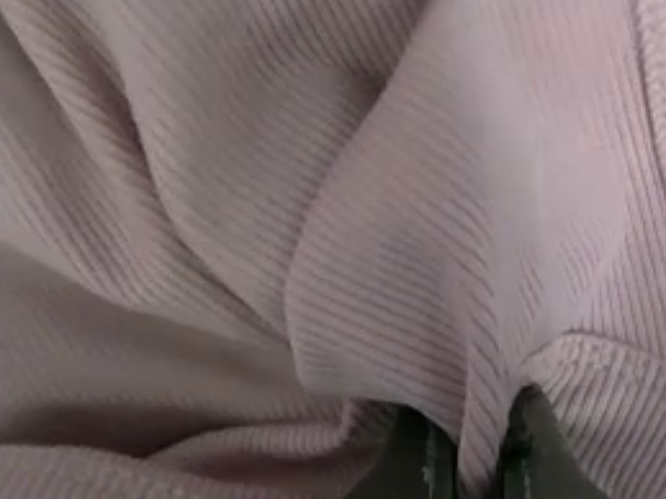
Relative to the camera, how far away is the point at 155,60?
0.467ft

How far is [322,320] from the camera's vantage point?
133 mm

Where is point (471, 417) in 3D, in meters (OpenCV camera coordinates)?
(0.017, 0.021, 0.124)

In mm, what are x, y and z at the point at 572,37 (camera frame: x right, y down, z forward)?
(32, -28, 132)

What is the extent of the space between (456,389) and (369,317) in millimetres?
15

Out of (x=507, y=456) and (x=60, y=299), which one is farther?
(x=60, y=299)

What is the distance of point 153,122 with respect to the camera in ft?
0.467

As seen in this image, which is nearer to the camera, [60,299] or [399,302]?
[399,302]

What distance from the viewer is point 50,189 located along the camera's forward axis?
147 millimetres

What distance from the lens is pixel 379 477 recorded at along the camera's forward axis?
108 mm

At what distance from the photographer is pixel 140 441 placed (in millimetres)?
154

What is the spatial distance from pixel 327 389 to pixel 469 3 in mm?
54

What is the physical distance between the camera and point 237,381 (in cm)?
15.0

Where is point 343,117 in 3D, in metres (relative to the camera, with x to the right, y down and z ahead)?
(0.002, -0.018, 0.142)

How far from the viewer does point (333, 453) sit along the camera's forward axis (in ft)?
0.468

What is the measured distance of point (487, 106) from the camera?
0.424 feet

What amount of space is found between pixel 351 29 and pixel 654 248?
0.053 metres

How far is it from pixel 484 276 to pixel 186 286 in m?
0.043

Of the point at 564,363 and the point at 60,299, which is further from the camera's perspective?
the point at 60,299
